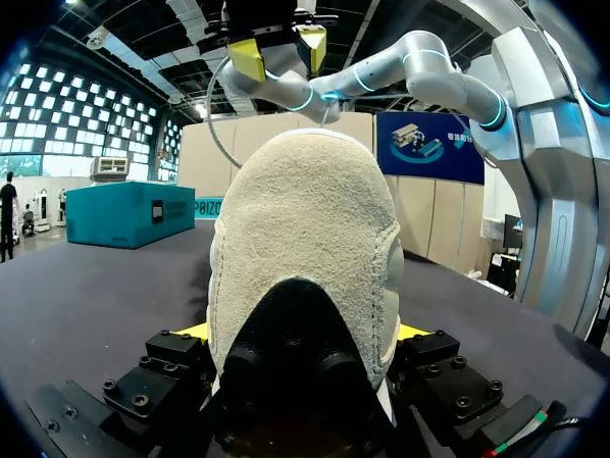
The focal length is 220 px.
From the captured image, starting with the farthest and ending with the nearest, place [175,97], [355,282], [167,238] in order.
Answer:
1. [175,97]
2. [167,238]
3. [355,282]

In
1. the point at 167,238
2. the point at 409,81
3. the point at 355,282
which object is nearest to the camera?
the point at 355,282

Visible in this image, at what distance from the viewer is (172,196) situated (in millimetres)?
514

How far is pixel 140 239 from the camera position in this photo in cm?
36.7

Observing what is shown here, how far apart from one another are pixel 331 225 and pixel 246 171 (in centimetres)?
3.5

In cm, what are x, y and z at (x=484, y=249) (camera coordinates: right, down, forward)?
(239.9, 23.6, 214.5)

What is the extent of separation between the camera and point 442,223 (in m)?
2.15

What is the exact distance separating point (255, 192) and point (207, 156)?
2.73m

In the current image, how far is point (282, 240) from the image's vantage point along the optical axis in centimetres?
6.3

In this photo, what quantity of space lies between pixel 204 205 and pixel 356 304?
1.71 m

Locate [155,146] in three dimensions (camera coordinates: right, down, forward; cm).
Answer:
(-454.7, -259.6, 509.2)

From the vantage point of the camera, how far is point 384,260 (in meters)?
0.07

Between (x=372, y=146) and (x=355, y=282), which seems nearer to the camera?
(x=355, y=282)

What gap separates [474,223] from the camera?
83.22 inches

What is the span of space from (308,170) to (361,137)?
2242 millimetres

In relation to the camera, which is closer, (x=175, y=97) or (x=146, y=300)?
(x=146, y=300)

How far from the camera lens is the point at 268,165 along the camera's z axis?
68mm

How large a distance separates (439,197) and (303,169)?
260.3cm

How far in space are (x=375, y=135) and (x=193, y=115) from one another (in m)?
6.49

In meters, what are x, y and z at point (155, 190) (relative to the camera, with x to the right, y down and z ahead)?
(-0.354, -0.097, 0.419)

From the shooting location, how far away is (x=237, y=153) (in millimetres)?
2344

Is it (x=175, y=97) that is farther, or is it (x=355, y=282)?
(x=175, y=97)

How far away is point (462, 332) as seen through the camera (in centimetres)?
14.3
